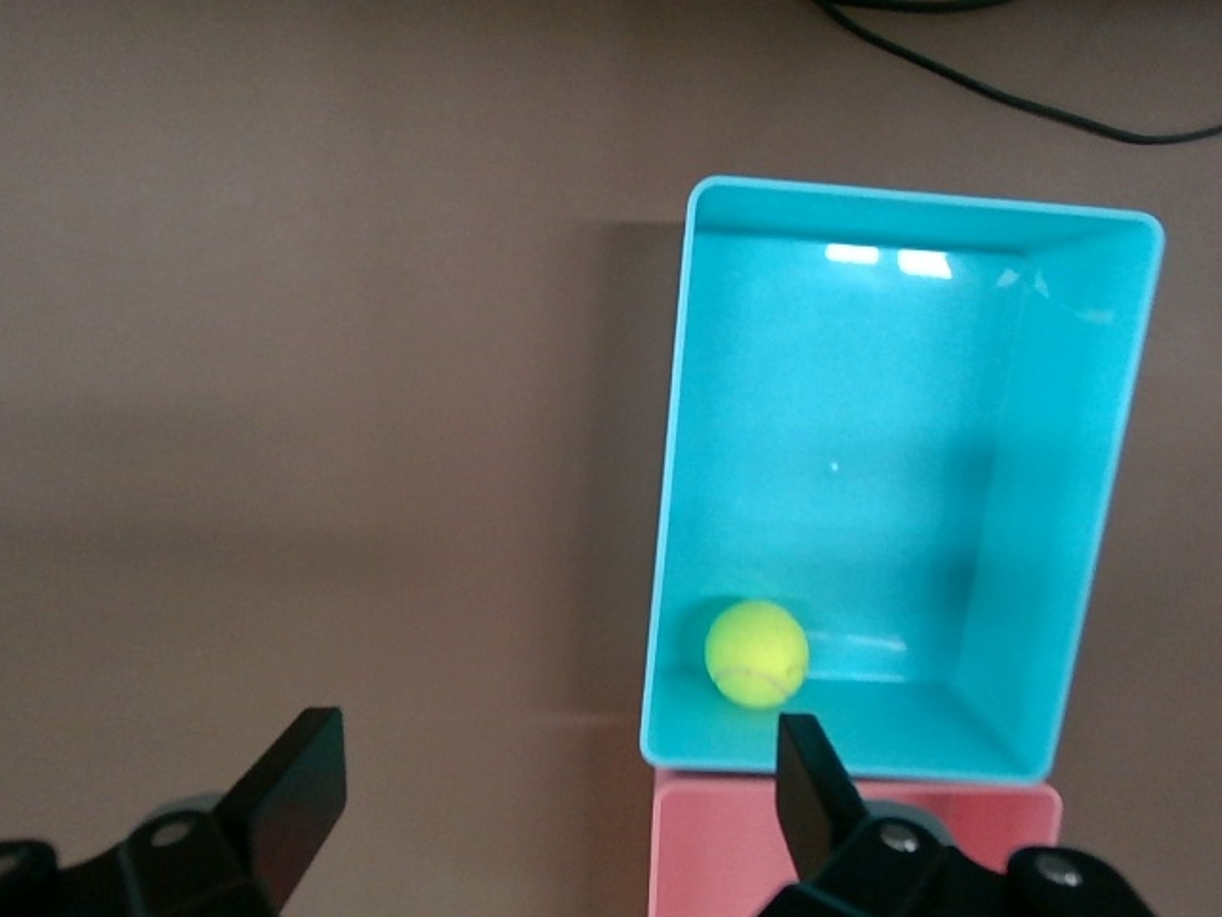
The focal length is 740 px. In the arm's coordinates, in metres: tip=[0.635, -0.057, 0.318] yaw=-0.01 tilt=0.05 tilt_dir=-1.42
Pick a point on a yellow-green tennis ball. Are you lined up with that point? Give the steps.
Yellow-green tennis ball: at (757, 650)
Going straight down, the gripper lands at: (590, 468)
Error right in the picture: about 0.100 m
Error up in the picture: about -0.103 m
Picture right, in the arm's axes = (cos(yaw), sin(yaw)) = (cos(-0.01), sin(-0.01)) = (1.000, -0.010)
Picture up, in the arm's axes = (-sin(yaw), cos(yaw)) = (0.010, 1.000)
Move = error right * picture right + error up * picture up = 0.100 * (1.000, -0.010) + (-0.103) * (0.010, 1.000) = (0.099, -0.104) m
Goal = tip + move = (0.635, -0.057) + (0.099, -0.104) = (0.734, -0.161) m
Length of the move = sqrt(0.099^2 + (-0.104)^2) = 0.144 m
Lined up (within 0.02 m)? 0.144 >= 0.02, so no
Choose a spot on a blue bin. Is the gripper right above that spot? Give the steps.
Blue bin: at (905, 367)
Going straight down, the gripper lands at: (590, 468)
Error right in the picture: about 0.206 m
Error up in the picture: about 0.064 m
Picture right, in the arm's axes = (cos(yaw), sin(yaw)) = (cos(-0.01), sin(-0.01)) = (1.000, -0.010)
Picture up, in the arm's axes = (-sin(yaw), cos(yaw)) = (0.010, 1.000)
Move = error right * picture right + error up * picture up = 0.206 * (1.000, -0.010) + 0.064 * (0.010, 1.000) = (0.207, 0.062) m
Goal = tip + move = (0.635, -0.057) + (0.207, 0.062) = (0.842, 0.005) m
Length of the move = sqrt(0.207^2 + 0.062^2) = 0.216 m
Lined up (within 0.02 m)? 0.216 >= 0.02, so no
